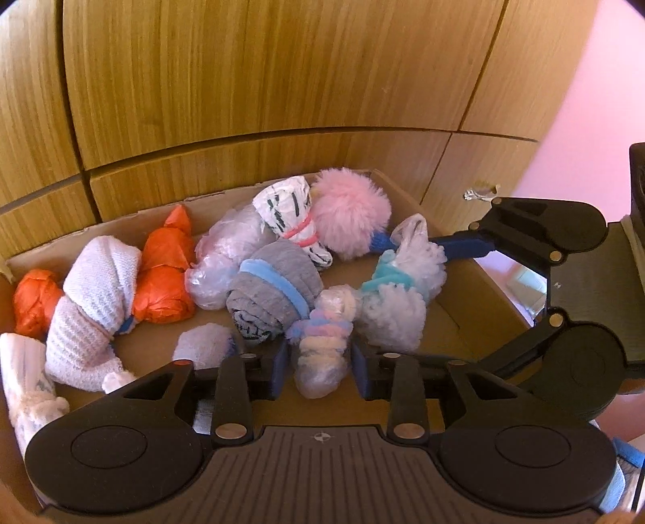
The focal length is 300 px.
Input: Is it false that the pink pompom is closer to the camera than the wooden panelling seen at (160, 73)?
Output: yes
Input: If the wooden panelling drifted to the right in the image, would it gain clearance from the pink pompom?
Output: no
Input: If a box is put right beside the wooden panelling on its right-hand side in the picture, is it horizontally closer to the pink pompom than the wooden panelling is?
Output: yes
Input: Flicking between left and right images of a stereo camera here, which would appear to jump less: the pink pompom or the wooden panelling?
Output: the pink pompom
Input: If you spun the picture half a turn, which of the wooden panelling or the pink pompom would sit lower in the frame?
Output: the wooden panelling
